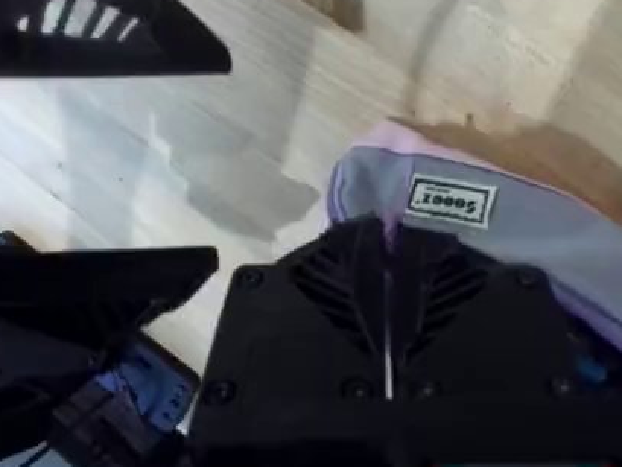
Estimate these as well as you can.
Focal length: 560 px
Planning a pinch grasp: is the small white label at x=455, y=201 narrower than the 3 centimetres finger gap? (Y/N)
Y

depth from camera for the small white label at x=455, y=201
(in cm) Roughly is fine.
approximately 24 centimetres

